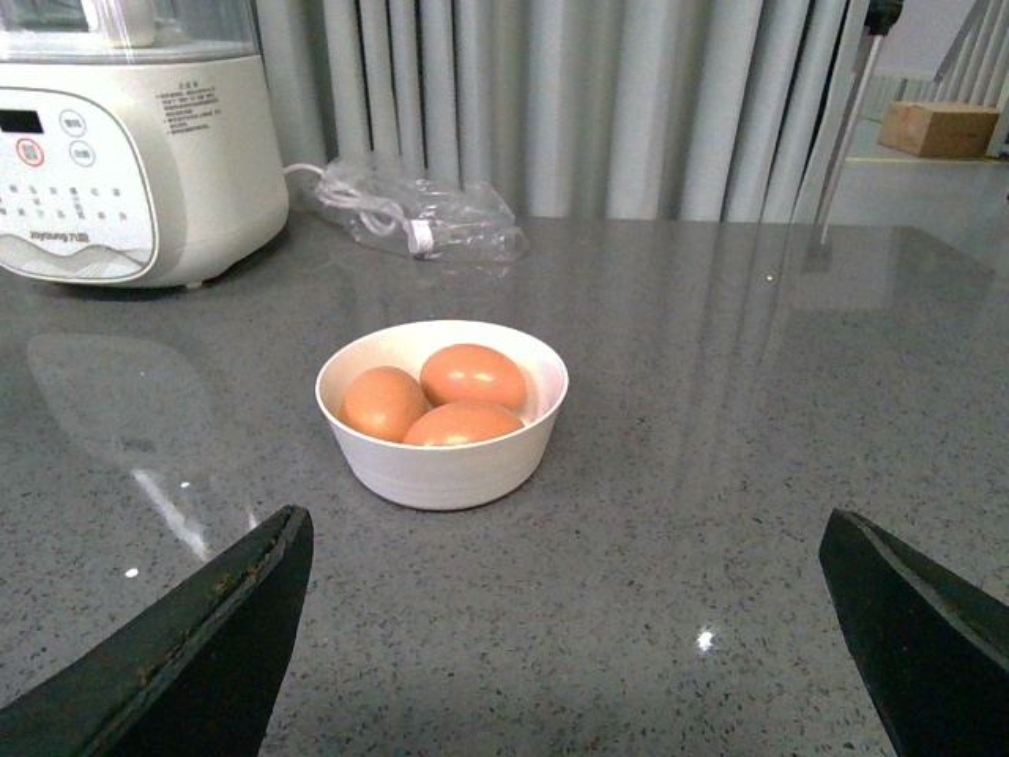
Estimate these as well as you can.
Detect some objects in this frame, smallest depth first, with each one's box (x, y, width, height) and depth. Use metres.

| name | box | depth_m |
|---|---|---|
| white bowl | [315, 320, 254, 191] | 0.266 |
| brown egg | [404, 401, 119, 45] | 0.273 |
| brown egg | [337, 366, 92, 77] | 0.292 |
| brown egg | [419, 344, 109, 68] | 0.322 |
| white kitchen appliance | [0, 0, 289, 287] | 0.419 |
| clear plastic bag | [287, 155, 241, 108] | 0.617 |

